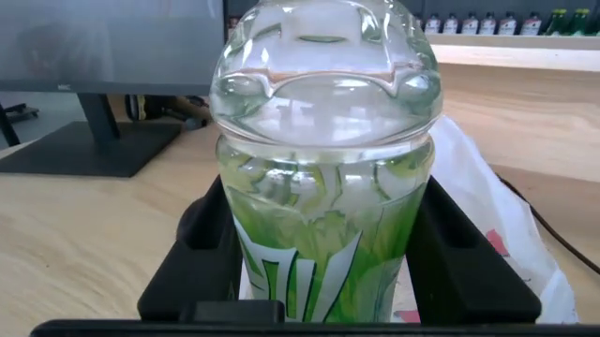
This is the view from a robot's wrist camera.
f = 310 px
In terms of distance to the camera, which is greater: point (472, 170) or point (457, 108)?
Point (457, 108), I'd say.
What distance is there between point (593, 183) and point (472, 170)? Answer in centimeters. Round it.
Somewhere around 29 centimetres.
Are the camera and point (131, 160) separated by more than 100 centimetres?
No
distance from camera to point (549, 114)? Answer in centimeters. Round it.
I'd say 39 centimetres.
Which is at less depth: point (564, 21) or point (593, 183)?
Pretty sure it's point (593, 183).
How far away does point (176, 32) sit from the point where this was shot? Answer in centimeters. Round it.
Roughly 41 centimetres from the viewpoint.
